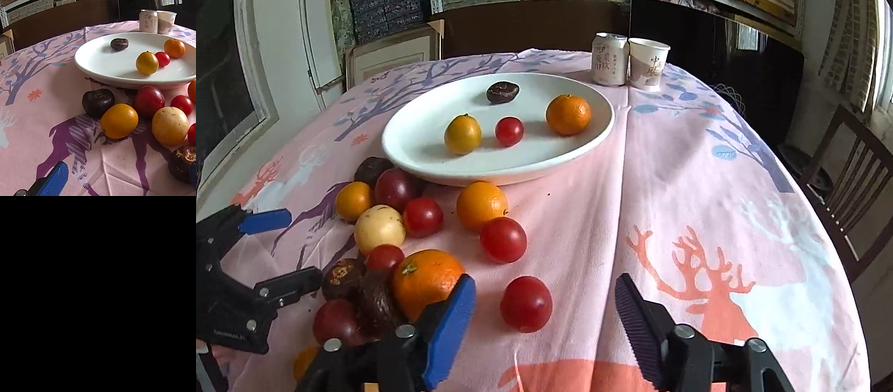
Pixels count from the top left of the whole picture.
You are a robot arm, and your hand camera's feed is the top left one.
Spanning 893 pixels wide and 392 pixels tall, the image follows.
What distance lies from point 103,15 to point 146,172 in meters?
1.23

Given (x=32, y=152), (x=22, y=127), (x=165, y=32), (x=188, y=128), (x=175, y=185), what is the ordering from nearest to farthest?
(x=175, y=185) < (x=188, y=128) < (x=32, y=152) < (x=22, y=127) < (x=165, y=32)

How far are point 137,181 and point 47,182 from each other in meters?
0.08

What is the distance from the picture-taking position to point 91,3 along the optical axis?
1023mm

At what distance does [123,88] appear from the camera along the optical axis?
0.23m

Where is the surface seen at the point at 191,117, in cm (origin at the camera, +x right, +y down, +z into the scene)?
(12.0, 2.3, 16.2)

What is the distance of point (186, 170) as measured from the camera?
3.78 inches

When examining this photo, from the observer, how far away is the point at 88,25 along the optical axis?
111.1cm

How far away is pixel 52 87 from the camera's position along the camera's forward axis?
0.27 metres

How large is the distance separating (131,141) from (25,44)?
1.21 m

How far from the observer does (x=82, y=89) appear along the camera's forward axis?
0.796ft

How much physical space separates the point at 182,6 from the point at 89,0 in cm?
84.5

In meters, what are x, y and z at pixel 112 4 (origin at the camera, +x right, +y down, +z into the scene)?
(0.074, -0.786, 1.054)

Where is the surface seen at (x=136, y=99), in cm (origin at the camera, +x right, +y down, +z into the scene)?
(4.5, 0.2, 16.8)

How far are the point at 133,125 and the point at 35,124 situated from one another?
141mm

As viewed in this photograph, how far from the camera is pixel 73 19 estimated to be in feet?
3.48

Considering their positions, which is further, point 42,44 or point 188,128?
point 42,44

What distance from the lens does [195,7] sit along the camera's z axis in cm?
104.9

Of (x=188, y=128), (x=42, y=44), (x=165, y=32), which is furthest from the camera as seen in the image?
(x=42, y=44)

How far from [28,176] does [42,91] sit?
0.16m

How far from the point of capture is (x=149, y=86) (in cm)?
17.0

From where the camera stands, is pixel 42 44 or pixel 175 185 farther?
pixel 42 44

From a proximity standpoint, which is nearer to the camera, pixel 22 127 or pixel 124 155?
pixel 124 155
